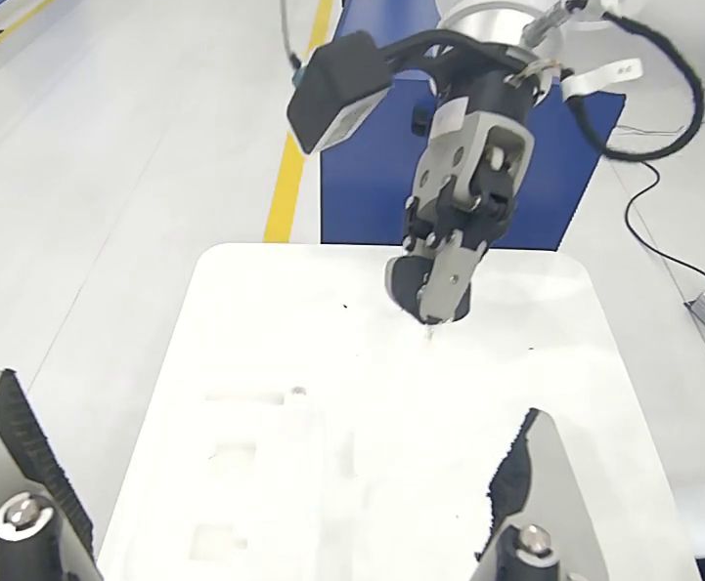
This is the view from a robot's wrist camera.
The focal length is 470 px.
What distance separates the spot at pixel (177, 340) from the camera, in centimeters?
Its depth is about 61.5cm.
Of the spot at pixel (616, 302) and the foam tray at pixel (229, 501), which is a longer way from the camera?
The spot at pixel (616, 302) is the farther one.
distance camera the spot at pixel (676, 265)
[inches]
68.5in, roughly.
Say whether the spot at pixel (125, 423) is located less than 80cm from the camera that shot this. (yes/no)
No.
